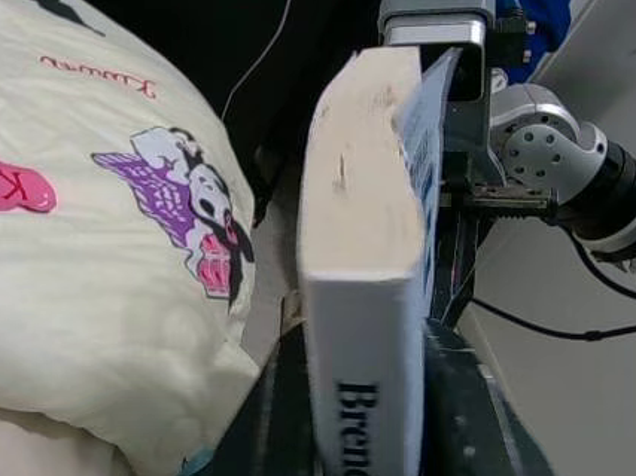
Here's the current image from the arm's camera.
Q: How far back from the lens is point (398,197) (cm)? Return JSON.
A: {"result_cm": 7.0}
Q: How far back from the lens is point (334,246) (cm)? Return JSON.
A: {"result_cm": 6.4}
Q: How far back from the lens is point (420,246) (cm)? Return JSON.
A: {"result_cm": 6.4}
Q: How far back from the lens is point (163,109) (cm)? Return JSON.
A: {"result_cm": 67.3}
